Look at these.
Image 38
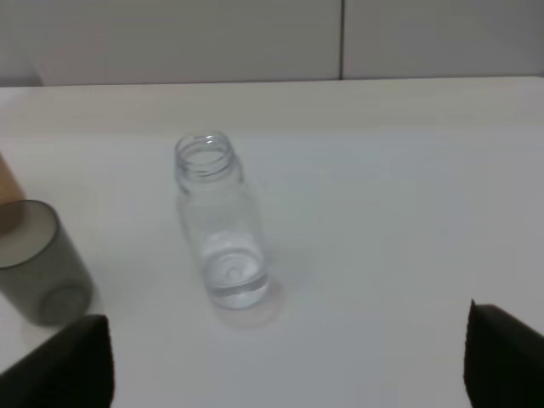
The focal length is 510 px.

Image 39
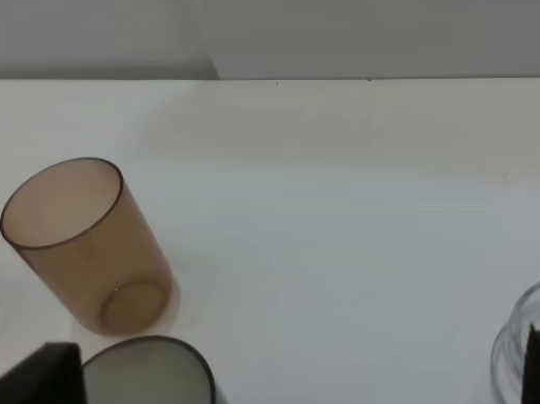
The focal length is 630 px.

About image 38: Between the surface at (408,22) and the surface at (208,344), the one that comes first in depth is the surface at (208,344).
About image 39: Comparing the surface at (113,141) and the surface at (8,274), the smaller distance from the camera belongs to the surface at (8,274).
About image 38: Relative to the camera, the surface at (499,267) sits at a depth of 43cm.
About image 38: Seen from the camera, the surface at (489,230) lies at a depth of 46cm.
